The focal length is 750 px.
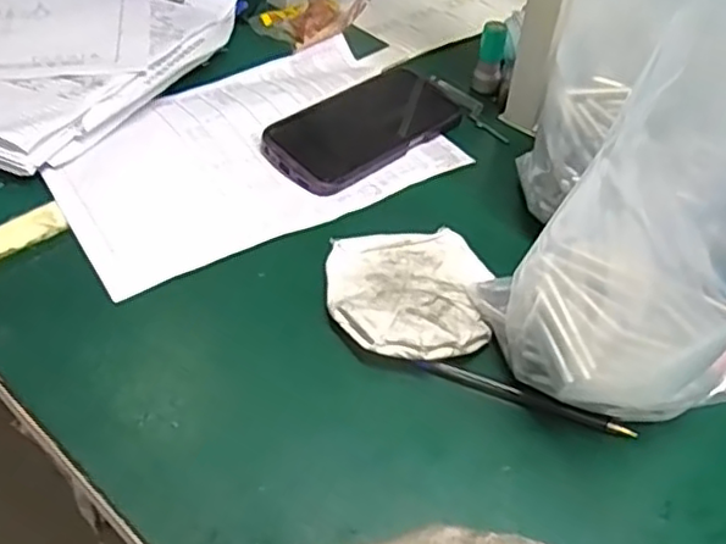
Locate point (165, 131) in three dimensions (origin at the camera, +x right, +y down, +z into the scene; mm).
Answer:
(-155, -110, 587)

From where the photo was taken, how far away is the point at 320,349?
45.0 cm

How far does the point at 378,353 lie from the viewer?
43.2 centimetres

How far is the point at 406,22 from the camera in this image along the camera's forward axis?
77.4cm

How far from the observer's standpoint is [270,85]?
651mm

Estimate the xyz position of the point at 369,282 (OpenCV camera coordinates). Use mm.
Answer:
(4, 7, 479)

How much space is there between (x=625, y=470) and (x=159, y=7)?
1.963ft

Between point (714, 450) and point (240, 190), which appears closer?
point (714, 450)

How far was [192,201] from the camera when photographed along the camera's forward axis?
538 millimetres

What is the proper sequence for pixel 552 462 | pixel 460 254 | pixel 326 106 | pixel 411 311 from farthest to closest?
pixel 326 106
pixel 460 254
pixel 411 311
pixel 552 462

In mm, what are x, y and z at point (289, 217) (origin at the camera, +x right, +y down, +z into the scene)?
(-53, -39, 537)

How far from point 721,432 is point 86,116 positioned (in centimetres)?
49.0

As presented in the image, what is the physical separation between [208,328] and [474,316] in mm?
163

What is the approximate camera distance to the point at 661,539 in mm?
368

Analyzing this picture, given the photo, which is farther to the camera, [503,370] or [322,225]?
[322,225]

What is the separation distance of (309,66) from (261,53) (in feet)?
0.188

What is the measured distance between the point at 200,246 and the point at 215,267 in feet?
0.079

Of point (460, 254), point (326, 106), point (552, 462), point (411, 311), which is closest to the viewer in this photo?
point (552, 462)

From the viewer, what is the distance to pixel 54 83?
60.7 centimetres

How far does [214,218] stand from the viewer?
0.528m

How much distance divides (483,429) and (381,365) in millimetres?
71

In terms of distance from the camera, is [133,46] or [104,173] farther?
[133,46]

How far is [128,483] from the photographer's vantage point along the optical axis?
38.2cm
